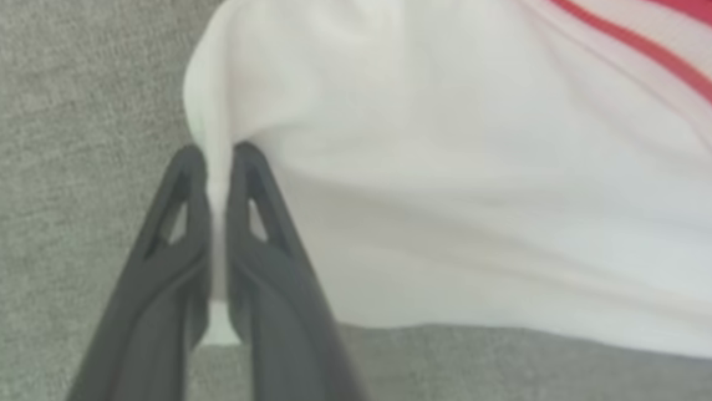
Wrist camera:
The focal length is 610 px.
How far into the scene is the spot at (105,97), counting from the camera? 4.8 in
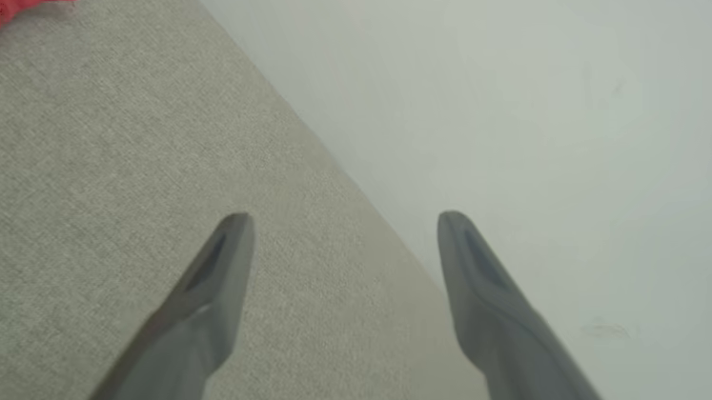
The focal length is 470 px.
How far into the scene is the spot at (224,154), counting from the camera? 11.9 in
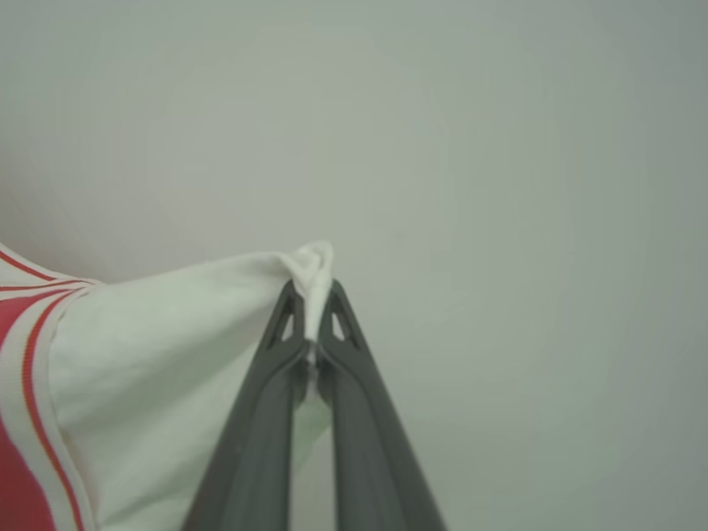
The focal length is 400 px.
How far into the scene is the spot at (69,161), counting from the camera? 11.1 in
